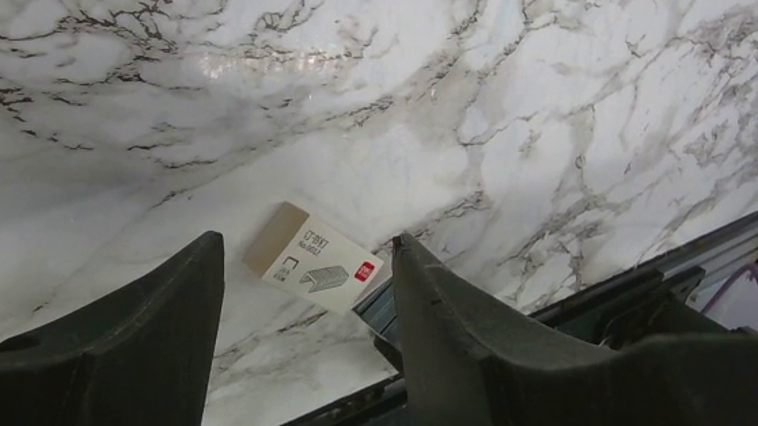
[request] Ignore everything else; how wide is the box?
[reply] About 3.0 centimeters
